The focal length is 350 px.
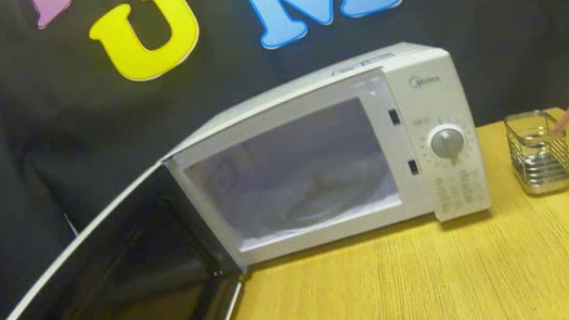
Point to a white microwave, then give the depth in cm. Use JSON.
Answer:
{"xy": [366, 141], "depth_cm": 47.6}

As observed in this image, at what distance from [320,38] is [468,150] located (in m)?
0.53

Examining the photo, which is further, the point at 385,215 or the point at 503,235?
the point at 385,215

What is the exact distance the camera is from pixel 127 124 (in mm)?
911

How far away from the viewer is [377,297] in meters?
0.36

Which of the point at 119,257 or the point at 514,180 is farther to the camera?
the point at 514,180

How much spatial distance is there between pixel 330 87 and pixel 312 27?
0.47 metres

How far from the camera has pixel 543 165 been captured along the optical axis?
0.38m

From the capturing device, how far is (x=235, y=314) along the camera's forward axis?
449mm

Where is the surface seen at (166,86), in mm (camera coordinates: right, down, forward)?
(-300, -233, 873)

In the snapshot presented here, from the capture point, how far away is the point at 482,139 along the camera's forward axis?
60.1 centimetres

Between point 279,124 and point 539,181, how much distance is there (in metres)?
0.34

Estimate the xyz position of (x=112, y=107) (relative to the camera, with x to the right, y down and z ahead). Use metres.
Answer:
(-0.468, -0.193, 0.899)

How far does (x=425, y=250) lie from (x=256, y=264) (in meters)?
0.27

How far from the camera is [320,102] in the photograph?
0.41 meters

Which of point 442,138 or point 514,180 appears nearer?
point 442,138

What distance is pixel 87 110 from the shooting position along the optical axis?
2.957 feet

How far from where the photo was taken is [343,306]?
370mm

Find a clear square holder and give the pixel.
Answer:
(540,152)
